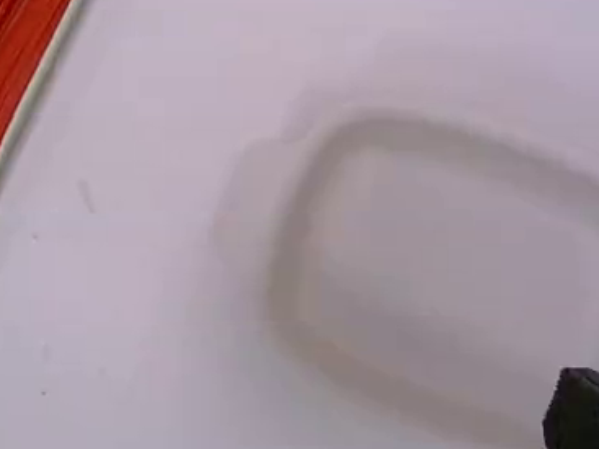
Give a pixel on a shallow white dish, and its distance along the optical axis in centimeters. (477, 275), 33.3 cm
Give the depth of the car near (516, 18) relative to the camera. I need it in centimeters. Can't see any car.
